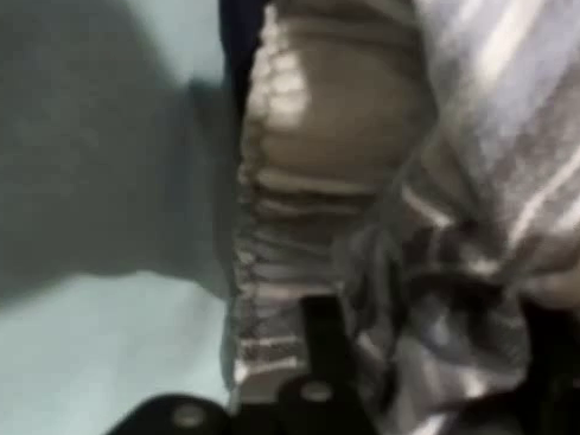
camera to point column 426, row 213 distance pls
14.3 cm
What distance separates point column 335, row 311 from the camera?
15.6 cm
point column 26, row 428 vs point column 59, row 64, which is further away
Point column 26, row 428
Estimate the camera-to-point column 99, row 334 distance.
20.0 cm
